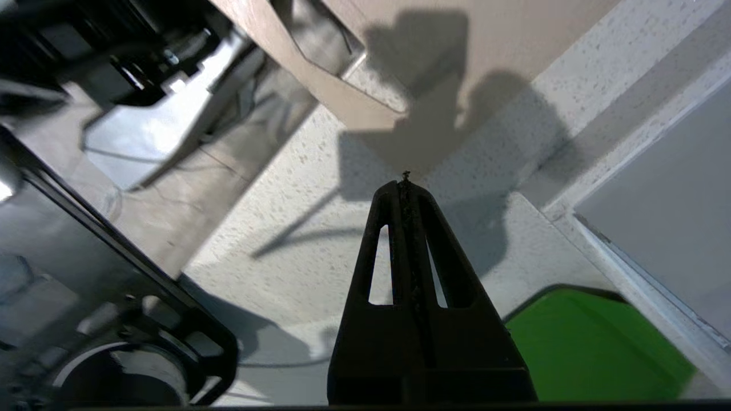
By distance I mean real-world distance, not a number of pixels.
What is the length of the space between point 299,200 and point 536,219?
0.20m

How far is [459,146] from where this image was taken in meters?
0.28

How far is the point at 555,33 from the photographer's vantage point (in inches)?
9.54

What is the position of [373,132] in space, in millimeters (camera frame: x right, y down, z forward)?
(5, -54, 272)

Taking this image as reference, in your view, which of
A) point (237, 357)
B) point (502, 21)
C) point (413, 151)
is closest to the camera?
point (502, 21)

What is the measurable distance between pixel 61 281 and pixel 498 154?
1.174 feet

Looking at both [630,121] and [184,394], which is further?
[184,394]

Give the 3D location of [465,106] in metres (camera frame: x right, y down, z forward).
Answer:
(0.071, -0.072, 0.265)

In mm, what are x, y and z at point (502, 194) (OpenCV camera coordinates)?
(111, -9, 302)

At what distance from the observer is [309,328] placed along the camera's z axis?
359mm

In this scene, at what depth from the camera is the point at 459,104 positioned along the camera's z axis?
264 millimetres

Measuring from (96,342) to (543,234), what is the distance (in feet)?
1.27

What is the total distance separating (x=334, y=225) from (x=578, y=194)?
0.611 ft

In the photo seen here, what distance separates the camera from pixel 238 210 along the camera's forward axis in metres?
0.30

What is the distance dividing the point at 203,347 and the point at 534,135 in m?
0.33

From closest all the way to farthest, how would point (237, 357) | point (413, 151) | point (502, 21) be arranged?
point (502, 21), point (413, 151), point (237, 357)

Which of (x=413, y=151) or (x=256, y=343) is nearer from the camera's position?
(x=413, y=151)

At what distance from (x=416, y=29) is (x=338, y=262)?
19.5cm

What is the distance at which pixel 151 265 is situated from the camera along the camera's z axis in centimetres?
30.4

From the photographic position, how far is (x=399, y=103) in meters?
0.26

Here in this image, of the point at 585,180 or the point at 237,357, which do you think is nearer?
the point at 585,180

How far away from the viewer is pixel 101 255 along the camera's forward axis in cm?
28.7

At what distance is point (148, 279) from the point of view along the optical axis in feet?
0.99
